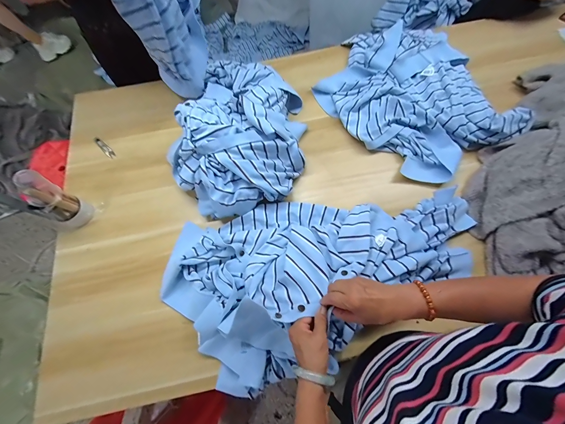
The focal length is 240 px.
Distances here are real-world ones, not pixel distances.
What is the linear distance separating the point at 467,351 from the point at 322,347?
197 millimetres

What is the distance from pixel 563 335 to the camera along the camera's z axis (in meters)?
0.204

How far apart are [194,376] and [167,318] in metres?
0.151

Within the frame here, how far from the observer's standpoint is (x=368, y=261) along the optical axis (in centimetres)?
53.3

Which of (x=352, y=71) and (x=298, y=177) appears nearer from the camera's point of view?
(x=298, y=177)

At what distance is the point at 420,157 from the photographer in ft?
2.310

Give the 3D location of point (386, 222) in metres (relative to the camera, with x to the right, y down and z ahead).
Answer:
(0.269, 0.028, 0.618)

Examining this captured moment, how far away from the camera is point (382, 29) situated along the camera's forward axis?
1.140m

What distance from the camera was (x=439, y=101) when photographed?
71.0cm

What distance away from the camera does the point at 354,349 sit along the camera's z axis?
1.794 feet

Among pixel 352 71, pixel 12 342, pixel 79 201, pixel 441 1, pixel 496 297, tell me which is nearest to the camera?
pixel 496 297

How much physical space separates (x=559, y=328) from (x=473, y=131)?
2.176 ft

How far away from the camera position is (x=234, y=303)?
55.1 cm

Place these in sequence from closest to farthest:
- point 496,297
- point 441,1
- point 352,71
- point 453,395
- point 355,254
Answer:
point 453,395 < point 496,297 < point 355,254 < point 352,71 < point 441,1

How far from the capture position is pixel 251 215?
2.132 feet

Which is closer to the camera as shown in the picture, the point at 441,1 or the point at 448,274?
the point at 448,274

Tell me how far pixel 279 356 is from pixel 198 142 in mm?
543

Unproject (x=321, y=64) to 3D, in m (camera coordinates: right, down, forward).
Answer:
(0.145, -0.551, 0.890)

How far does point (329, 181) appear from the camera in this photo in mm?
729

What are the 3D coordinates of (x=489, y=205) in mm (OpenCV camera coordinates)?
(541, -17, 625)

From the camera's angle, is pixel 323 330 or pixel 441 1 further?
pixel 441 1

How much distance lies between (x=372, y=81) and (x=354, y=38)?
9.18 inches

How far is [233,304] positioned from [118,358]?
1.027 feet
